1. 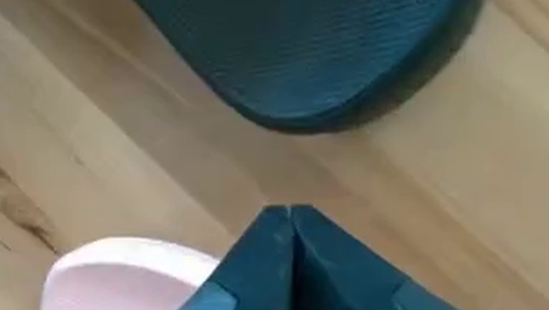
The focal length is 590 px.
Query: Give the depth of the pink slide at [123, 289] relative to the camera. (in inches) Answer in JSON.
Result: {"answer_in": 7.3}
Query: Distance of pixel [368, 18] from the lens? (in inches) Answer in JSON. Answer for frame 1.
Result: {"answer_in": 6.7}
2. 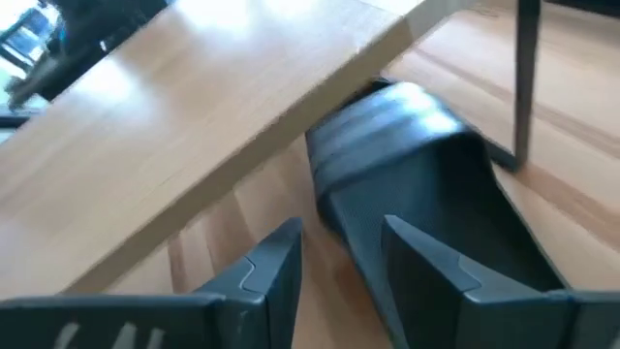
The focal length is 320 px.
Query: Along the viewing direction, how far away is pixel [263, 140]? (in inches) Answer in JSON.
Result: {"answer_in": 4.5}
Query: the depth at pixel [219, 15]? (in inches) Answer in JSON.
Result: {"answer_in": 7.6}
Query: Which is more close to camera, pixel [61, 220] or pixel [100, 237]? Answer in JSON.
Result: {"answer": "pixel [100, 237]"}
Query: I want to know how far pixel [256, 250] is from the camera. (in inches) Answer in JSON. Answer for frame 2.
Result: {"answer_in": 3.1}
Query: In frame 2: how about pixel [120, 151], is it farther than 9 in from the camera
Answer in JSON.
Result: {"answer": false}
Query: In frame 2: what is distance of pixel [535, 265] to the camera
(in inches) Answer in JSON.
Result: {"answer_in": 6.3}
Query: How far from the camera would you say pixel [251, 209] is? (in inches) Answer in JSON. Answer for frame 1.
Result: {"answer_in": 7.3}
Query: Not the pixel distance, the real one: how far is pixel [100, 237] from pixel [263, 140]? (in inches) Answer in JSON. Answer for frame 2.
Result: {"answer_in": 2.9}
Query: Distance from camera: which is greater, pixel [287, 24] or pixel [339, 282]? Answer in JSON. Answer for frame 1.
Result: {"answer": "pixel [287, 24]"}
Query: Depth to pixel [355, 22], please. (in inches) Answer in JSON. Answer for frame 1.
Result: {"answer_in": 6.7}
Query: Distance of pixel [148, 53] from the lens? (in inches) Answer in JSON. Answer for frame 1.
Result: {"answer_in": 7.6}
